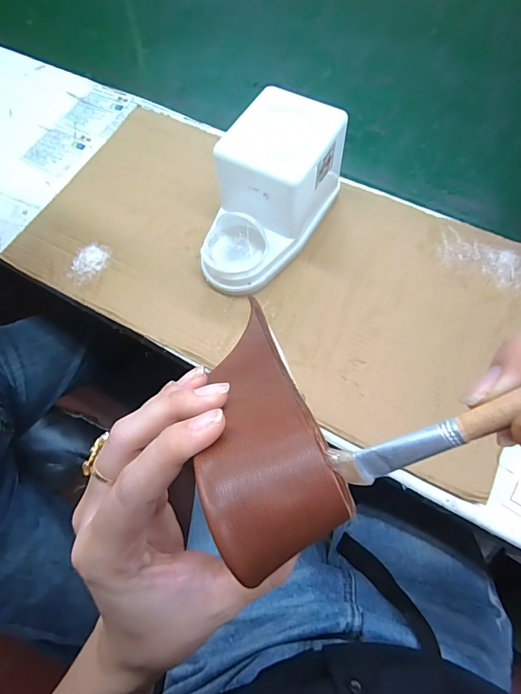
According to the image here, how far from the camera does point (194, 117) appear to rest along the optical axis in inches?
21.54

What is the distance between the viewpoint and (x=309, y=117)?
1.251 feet

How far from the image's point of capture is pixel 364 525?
0.475 meters

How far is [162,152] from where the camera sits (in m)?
0.508

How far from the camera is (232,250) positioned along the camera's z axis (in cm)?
41.9

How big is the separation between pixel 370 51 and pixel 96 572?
740mm

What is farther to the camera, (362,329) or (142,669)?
(362,329)

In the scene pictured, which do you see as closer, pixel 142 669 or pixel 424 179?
pixel 142 669

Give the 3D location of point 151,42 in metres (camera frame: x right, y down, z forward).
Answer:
(-0.177, -0.497, 0.640)

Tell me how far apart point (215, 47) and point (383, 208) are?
41.4cm

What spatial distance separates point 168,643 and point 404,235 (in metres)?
0.435

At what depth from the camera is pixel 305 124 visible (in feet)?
1.241

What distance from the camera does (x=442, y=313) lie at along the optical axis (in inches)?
15.48

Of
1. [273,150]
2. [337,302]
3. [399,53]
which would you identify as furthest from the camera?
[399,53]

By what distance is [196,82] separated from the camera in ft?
1.923

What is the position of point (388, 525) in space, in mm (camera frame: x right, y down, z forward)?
(155, 216, 461)

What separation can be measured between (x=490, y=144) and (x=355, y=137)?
18.3 cm

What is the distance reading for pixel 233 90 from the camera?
1.895ft

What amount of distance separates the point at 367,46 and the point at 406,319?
47.7 cm

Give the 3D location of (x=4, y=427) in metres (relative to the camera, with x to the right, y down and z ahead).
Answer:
(-0.336, 0.106, 0.508)

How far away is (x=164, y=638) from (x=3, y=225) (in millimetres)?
507

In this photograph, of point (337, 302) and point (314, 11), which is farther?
point (314, 11)

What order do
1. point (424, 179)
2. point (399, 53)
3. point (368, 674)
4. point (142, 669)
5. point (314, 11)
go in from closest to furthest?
point (142, 669) → point (368, 674) → point (424, 179) → point (399, 53) → point (314, 11)
